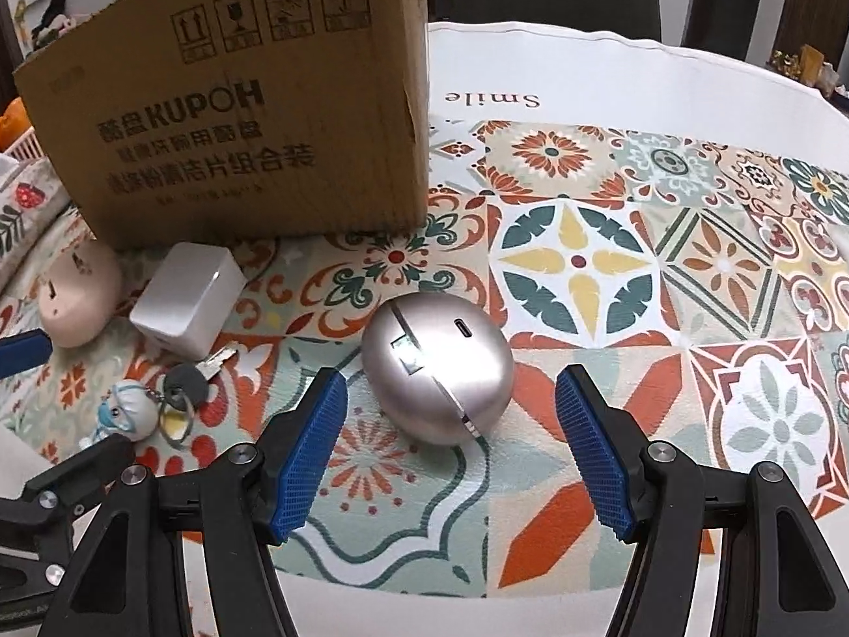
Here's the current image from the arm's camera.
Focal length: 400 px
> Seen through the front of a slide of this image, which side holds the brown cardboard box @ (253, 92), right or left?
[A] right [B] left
B
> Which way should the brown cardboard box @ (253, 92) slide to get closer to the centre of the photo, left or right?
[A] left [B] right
B
